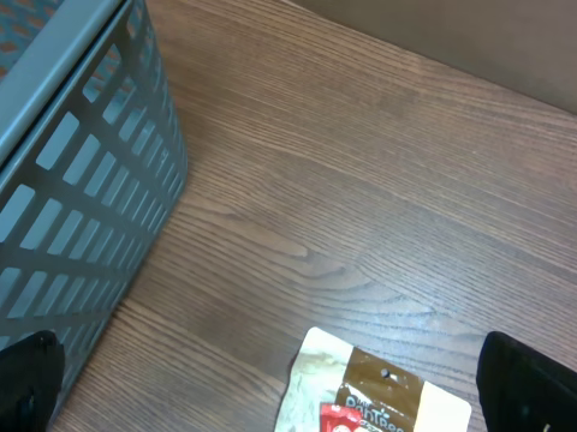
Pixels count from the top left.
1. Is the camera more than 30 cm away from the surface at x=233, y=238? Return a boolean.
true
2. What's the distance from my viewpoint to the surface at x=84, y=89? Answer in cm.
19.3 cm
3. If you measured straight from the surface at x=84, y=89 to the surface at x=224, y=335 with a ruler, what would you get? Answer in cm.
25.5 cm
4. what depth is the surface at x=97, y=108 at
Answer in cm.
19.7 cm
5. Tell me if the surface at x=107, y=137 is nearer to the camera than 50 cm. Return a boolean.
true
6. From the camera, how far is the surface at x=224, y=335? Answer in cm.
36.9 cm
